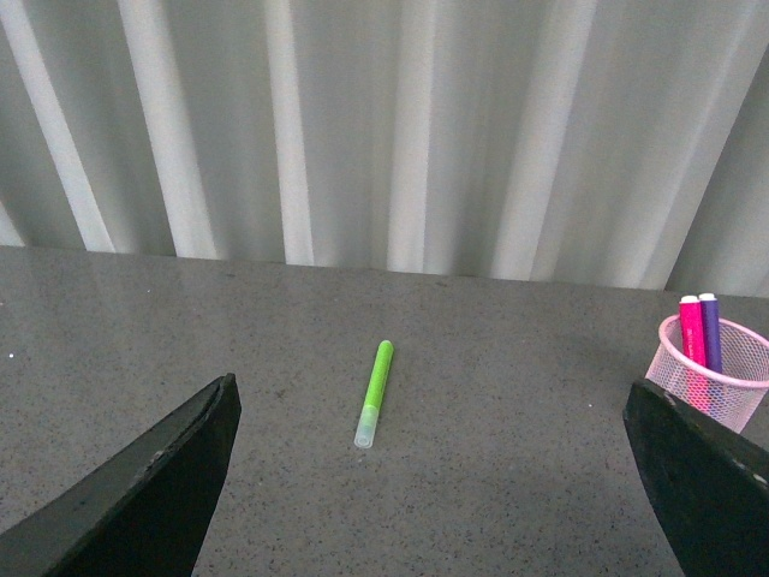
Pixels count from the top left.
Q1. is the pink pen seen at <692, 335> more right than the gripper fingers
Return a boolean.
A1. true

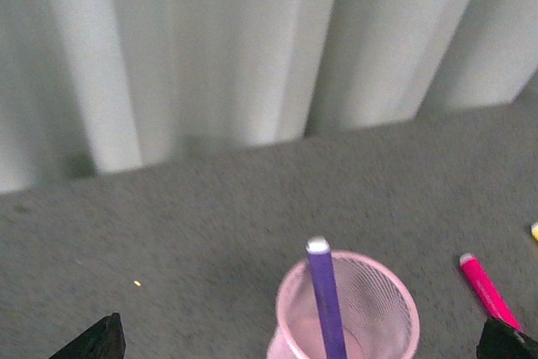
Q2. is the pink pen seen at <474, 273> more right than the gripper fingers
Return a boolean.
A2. true

